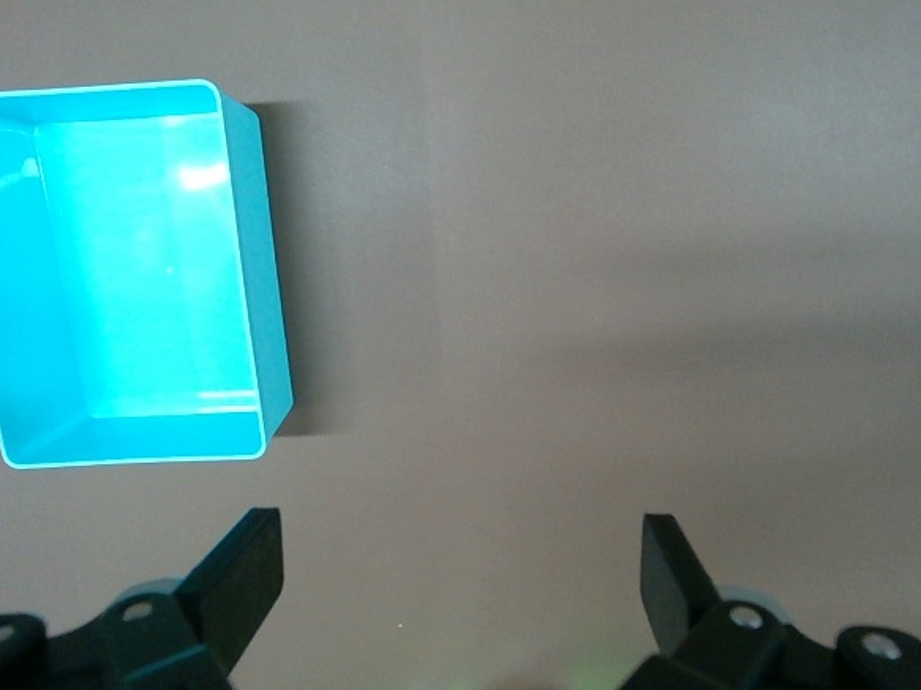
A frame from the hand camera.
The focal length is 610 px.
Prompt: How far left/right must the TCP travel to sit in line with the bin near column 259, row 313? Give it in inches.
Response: 8.2 left

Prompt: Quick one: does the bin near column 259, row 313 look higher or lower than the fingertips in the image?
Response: higher

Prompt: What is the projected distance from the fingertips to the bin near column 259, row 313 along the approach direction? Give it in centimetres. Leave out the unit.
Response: 39.4

